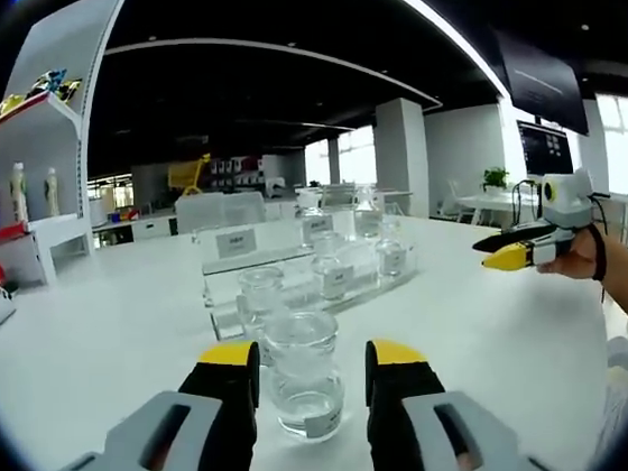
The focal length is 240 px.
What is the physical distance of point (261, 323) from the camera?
18.1cm

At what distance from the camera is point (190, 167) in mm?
2247

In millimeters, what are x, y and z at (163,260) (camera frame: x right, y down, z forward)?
(-404, 71, 543)

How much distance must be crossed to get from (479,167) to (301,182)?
412.8cm

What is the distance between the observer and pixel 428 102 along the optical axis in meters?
3.90

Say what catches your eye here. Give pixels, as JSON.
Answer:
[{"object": "clear acrylic reagent rack", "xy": [239, 243]}, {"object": "clear glass reagent bottle", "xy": [304, 389]}]

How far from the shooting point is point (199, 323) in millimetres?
265

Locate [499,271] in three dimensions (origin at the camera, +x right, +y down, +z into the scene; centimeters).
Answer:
(34.2, 7.1, 33.5)

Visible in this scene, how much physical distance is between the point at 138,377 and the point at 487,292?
44.9 cm

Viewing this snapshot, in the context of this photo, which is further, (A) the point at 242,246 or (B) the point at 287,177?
(B) the point at 287,177

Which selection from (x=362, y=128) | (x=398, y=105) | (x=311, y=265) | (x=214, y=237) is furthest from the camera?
(x=362, y=128)

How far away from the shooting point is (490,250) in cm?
26.3

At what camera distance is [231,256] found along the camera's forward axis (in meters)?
0.28

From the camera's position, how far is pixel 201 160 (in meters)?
2.27

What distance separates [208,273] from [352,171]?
5485 mm

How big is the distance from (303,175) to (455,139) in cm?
370.9

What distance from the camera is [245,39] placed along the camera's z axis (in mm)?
1948
